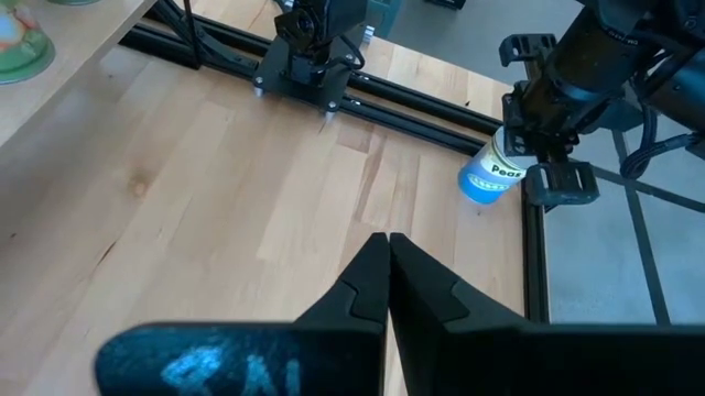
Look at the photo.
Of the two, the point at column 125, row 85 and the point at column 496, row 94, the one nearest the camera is the point at column 125, row 85.
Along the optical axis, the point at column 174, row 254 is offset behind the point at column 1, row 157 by 12.7 centimetres.
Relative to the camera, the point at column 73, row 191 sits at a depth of 38.9 centimetres.
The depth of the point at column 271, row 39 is 56.3 centimetres.
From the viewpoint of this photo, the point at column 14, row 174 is 38.5 centimetres away.
